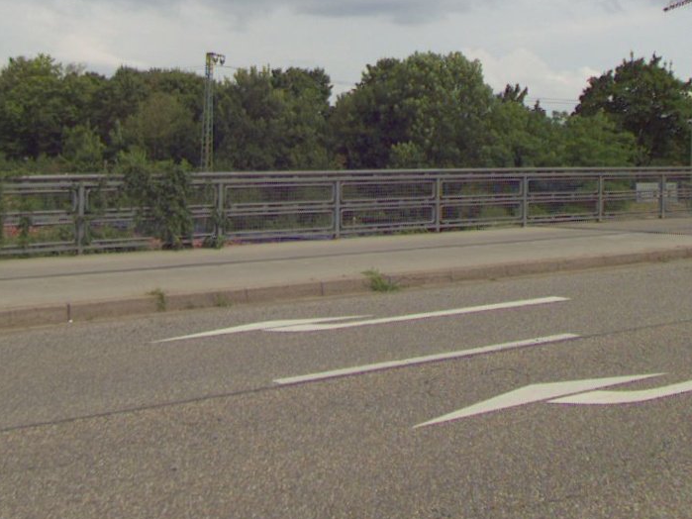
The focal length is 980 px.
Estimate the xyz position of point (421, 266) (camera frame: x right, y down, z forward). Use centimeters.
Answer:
(88, 6, 1215)

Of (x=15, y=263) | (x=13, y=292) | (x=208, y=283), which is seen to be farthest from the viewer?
(x=15, y=263)

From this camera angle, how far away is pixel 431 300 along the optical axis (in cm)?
1044

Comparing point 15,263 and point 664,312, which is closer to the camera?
point 664,312

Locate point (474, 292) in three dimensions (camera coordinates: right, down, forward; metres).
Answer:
(1.38, 0.33, 11.07)

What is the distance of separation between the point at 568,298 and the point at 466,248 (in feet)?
12.1

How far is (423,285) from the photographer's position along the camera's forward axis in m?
11.7

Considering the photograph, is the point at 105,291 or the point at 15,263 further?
the point at 15,263

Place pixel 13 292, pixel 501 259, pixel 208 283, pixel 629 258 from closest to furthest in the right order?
pixel 13 292, pixel 208 283, pixel 501 259, pixel 629 258

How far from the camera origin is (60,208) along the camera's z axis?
12.7 meters

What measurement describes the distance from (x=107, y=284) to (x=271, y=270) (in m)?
2.06

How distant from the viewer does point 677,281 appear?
473 inches

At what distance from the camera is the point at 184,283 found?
1035 centimetres

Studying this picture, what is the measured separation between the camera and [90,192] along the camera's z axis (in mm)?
12935

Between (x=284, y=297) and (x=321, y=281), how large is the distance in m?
0.68

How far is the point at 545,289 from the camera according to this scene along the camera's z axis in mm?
11233

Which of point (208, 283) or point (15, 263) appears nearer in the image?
point (208, 283)

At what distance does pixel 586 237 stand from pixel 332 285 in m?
6.30

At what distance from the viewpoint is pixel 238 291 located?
1035cm

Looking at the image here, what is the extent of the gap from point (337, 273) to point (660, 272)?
4.35 meters

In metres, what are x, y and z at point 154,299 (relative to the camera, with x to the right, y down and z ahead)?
(-1.91, 0.38, 9.73)

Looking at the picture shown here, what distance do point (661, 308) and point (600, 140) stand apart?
71547mm

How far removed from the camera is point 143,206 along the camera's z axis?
44.0ft
